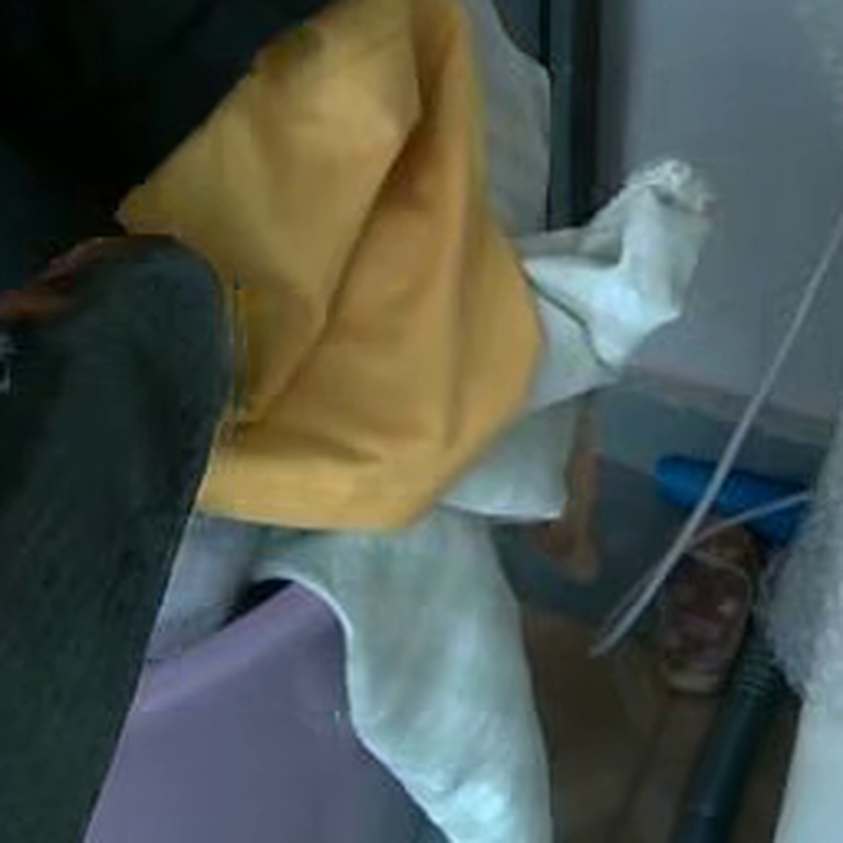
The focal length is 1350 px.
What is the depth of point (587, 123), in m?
0.965
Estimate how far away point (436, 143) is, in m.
0.397
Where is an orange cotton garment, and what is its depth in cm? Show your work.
Location: (327, 186)
Opposite edges: (274, 39), (389, 523)
Size in the image = √((389 − 274)² + (523 − 39)²) = 497 px
Real size ≈ 13.4 cm
Distance = focal length × real size ÷ size in the image = 1350 × 13.4 ÷ 497 = 36.4 cm
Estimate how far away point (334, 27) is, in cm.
37.3
